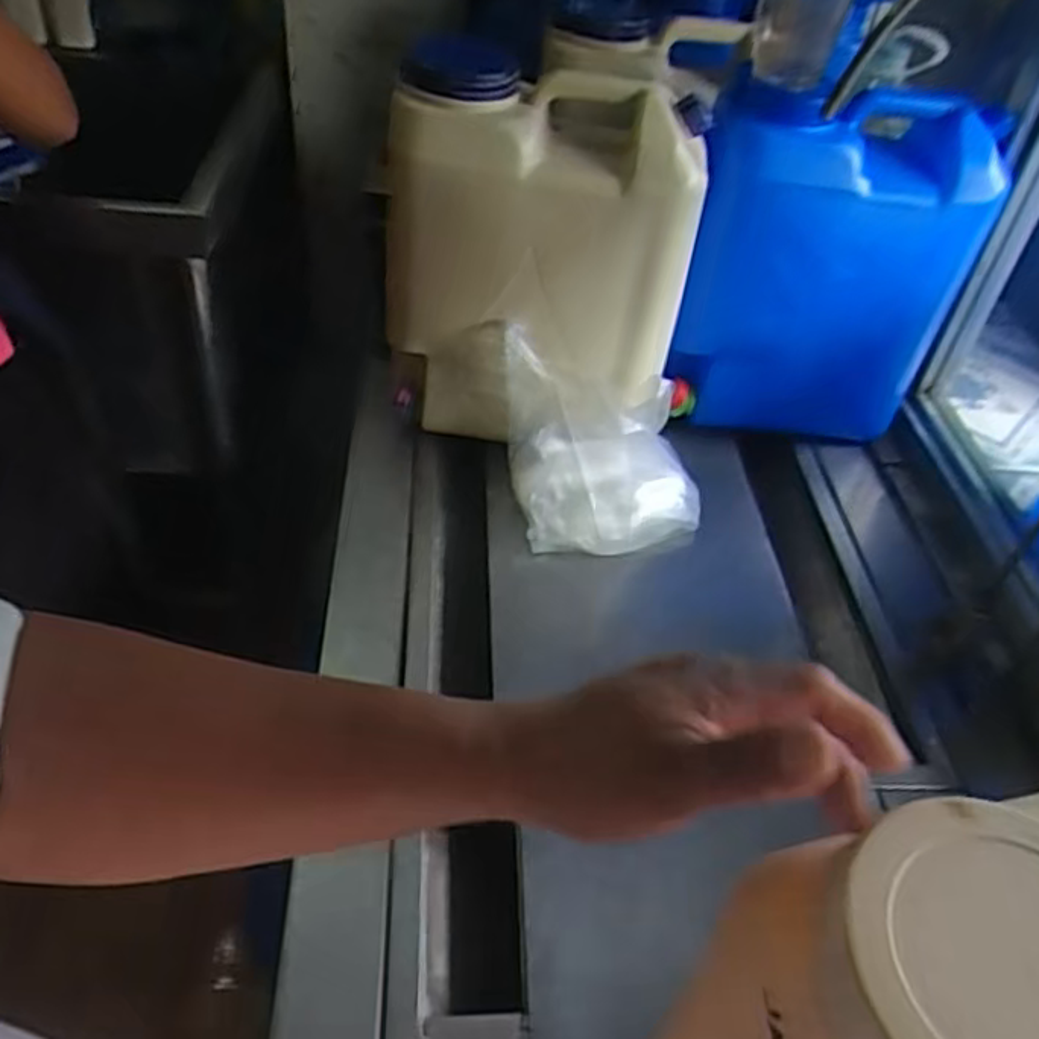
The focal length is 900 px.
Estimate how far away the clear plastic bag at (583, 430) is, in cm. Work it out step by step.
Edge pixels: (530, 334), (530, 550)
Physical size ≈ 23.3 cm
Apparent size = 550 - 334 = 216 px
Distance = focal length × physical size / apparent size = 900 × 23.3 / 216 = 97.1 cm
